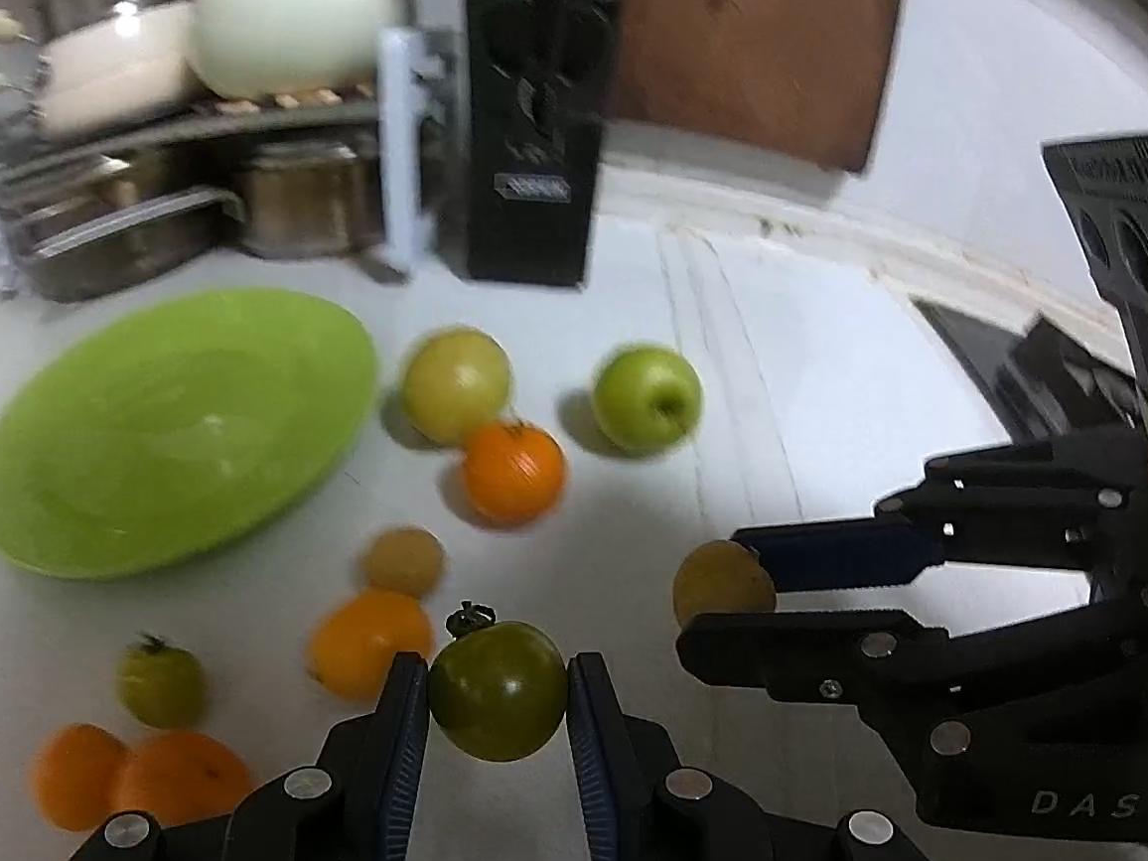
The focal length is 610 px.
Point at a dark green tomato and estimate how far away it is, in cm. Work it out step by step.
Pixel: (498, 691)
Edges: (473, 757), (522, 622)
Size in the image = sqrt((522 - 473)^2 + (757 - 622)^2) = 144 px
Real size: about 2.9 cm
Depth = focal length * real size / size in the image = 610 * 2.9 / 144 = 12.3 cm
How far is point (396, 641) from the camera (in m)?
0.175
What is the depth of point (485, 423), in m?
0.254
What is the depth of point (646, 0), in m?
0.344
